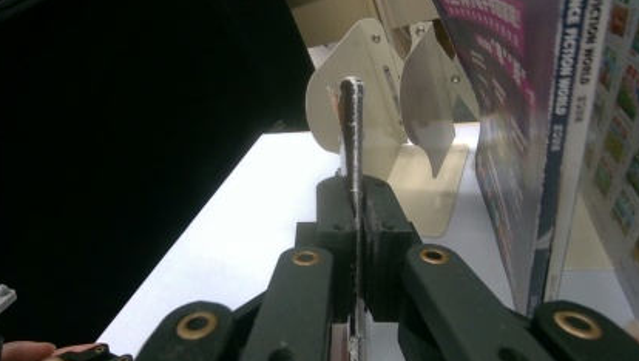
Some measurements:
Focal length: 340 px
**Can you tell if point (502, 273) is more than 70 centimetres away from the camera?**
no

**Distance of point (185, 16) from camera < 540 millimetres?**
no

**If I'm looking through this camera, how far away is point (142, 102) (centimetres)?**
117.7 centimetres

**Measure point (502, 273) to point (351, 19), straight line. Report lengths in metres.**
1.594 metres

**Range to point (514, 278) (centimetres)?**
23.5 centimetres

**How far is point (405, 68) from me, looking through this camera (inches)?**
10.8 inches

